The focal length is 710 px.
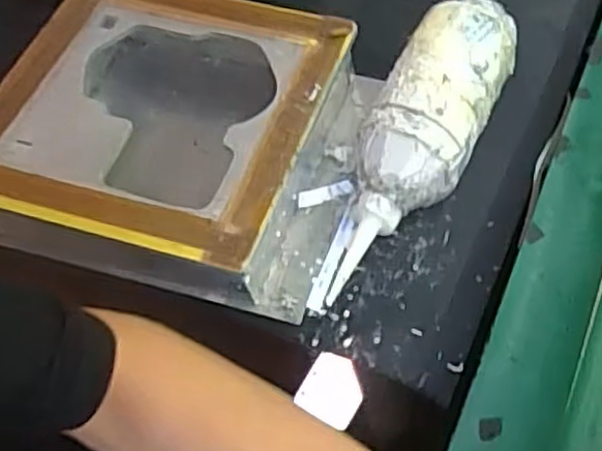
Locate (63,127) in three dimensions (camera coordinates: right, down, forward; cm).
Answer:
(-14.7, -6.3, 48.1)

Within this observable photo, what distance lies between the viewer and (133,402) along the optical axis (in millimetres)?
349

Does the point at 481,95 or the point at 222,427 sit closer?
the point at 222,427

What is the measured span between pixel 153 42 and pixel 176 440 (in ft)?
1.128

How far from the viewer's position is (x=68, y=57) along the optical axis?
1.661ft

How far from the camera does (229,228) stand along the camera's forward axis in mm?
423

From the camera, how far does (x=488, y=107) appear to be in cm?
46.9

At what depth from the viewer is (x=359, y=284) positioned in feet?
1.504

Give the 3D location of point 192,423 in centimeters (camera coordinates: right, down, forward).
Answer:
(-4.8, 9.1, 34.1)

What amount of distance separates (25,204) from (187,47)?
19.1 cm

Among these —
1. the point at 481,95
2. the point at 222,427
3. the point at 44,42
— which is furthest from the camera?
the point at 44,42

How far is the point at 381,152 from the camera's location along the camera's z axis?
1.437ft

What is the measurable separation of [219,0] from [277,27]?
48 millimetres

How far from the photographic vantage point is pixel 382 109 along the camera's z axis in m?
0.444

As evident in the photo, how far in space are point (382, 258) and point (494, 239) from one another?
0.257ft

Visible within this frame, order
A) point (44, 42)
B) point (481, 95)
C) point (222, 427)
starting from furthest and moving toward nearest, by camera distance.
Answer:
point (44, 42)
point (481, 95)
point (222, 427)

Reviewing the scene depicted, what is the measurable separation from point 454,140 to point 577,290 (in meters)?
0.120

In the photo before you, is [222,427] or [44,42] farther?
[44,42]

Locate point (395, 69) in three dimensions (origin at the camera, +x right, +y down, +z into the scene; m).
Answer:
(0.064, -0.102, 0.460)

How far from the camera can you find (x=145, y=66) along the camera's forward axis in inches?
22.69

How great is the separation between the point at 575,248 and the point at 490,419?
121 mm

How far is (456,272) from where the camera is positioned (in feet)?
1.493
